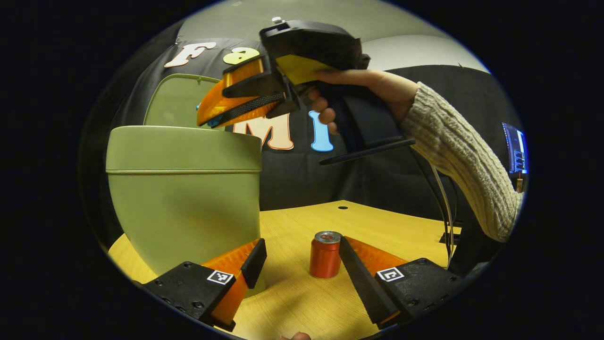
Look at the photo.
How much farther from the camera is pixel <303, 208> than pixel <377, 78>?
approximately 69.5 cm
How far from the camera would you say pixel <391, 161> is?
approximately 85.4 cm
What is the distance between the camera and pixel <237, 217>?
approximately 14.9 cm
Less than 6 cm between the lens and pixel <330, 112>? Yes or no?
no
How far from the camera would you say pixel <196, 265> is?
approximately 6.1 cm
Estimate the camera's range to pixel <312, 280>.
approximately 22.2 cm
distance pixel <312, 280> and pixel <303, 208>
approximately 57.7 cm
